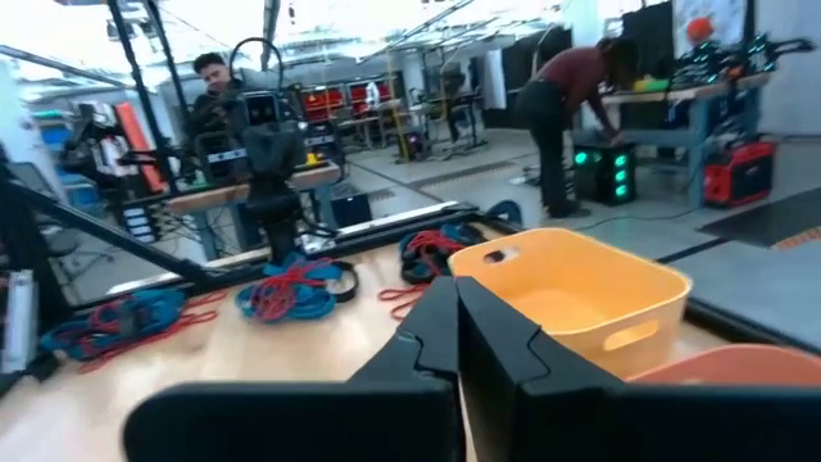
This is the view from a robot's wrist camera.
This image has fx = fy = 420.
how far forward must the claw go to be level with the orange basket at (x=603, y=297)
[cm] 27.8
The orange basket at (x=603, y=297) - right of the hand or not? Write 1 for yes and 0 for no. 1
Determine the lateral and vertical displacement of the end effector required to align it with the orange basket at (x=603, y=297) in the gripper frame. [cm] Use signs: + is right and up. [18.7, -15.8]
